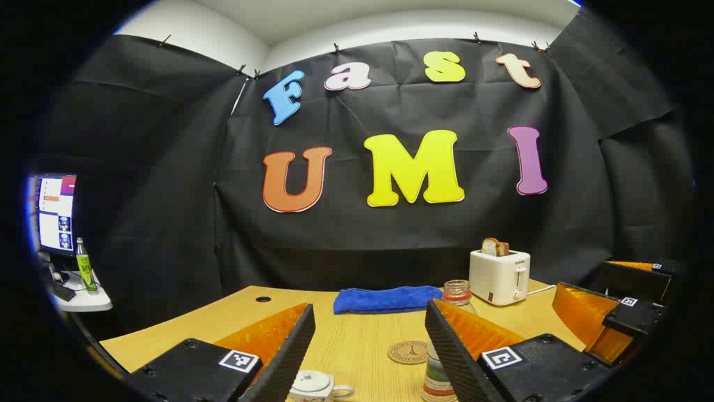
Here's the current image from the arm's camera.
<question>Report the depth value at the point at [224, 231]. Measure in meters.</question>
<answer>I'd say 0.872 meters.</answer>
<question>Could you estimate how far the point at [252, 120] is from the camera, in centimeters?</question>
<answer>Maybe 99.2 centimeters.</answer>
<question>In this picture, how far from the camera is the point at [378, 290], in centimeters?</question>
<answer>I'd estimate 71.4 centimeters.</answer>
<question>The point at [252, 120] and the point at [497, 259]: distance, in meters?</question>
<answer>That's roughly 1.218 meters.</answer>
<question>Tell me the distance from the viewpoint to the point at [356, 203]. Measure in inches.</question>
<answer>Estimated at 30.8 inches.</answer>
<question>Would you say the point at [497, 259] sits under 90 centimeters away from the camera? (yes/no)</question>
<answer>Yes</answer>
